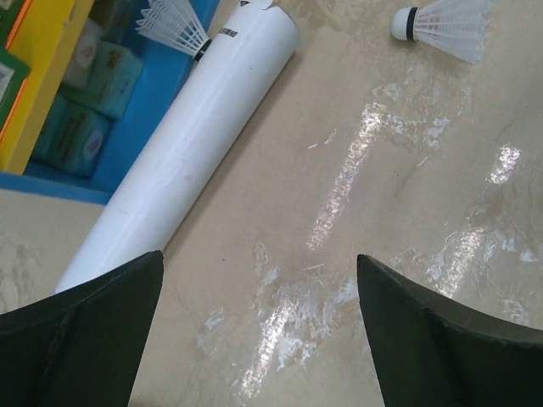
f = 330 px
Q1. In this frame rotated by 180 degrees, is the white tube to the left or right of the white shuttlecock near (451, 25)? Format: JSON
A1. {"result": "right"}

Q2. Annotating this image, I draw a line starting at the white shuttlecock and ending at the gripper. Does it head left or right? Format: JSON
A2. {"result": "left"}

